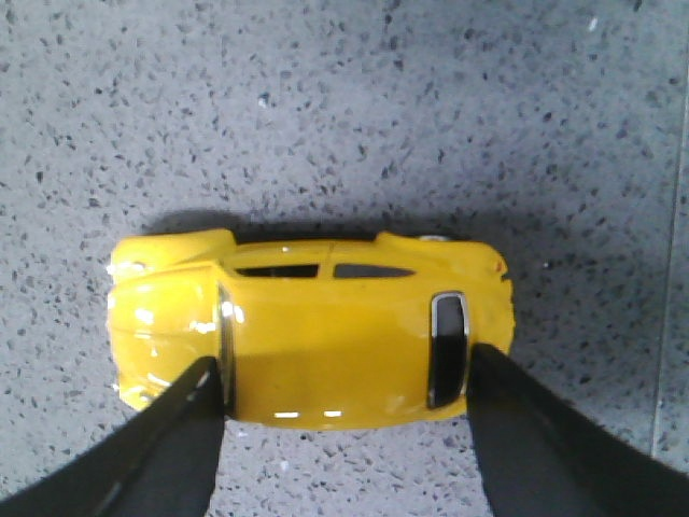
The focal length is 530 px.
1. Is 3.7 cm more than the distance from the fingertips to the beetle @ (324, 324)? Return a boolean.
True
